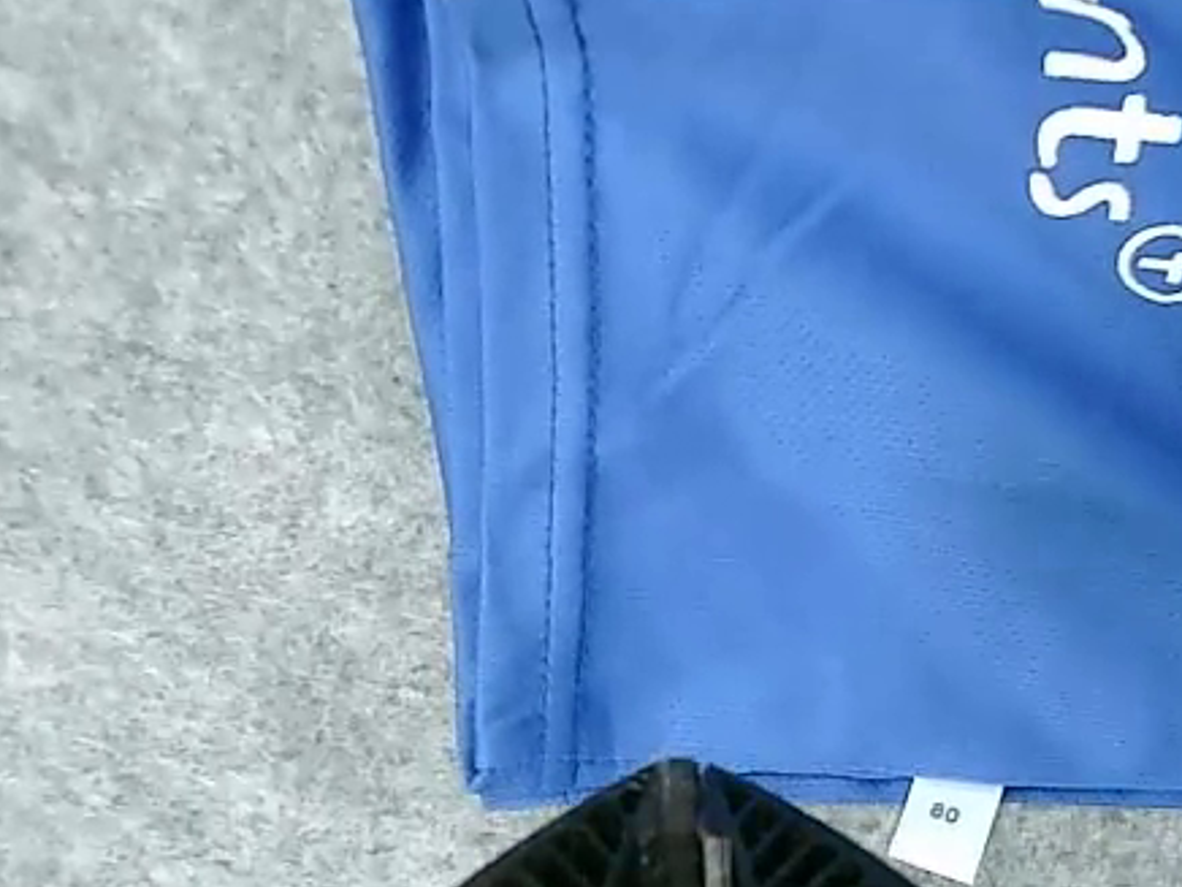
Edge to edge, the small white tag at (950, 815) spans 1.5 cm.
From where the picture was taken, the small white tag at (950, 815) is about 20.7 cm away.
